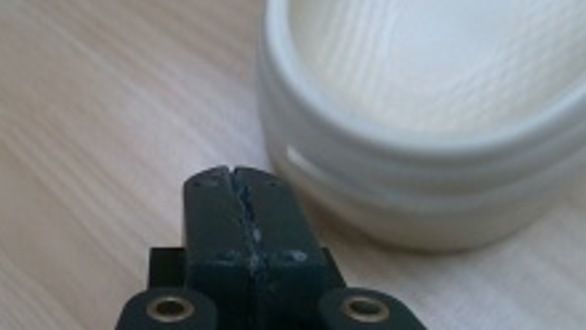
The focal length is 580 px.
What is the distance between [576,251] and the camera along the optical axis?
0.512 feet

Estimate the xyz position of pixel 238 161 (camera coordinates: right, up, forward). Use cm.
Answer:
(-1.6, 0.1, 17.1)

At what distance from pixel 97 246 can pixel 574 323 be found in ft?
0.404

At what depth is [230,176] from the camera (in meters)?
0.116

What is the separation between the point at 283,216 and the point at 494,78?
0.101 meters

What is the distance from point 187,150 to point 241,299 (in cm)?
10.0

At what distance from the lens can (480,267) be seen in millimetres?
155

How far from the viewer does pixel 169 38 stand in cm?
19.1

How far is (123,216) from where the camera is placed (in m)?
0.165

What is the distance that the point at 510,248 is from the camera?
0.157 m

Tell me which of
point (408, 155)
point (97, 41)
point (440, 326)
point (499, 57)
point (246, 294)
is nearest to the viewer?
point (246, 294)

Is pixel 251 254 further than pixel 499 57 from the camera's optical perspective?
No

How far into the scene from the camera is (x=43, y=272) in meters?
0.158

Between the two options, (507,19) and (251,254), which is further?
(507,19)

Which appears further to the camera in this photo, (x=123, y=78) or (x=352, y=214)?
(x=123, y=78)

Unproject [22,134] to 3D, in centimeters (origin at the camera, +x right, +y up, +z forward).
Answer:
(-8.8, 1.0, 17.9)

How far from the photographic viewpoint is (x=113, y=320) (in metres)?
0.152

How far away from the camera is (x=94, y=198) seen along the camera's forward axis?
0.550 feet

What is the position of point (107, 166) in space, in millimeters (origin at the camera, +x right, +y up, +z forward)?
(-57, 0, 172)

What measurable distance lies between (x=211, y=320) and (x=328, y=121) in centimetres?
6.2

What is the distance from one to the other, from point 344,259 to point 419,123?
0.135 ft

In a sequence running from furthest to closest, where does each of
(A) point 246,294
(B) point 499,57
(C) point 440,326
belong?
1. (B) point 499,57
2. (C) point 440,326
3. (A) point 246,294
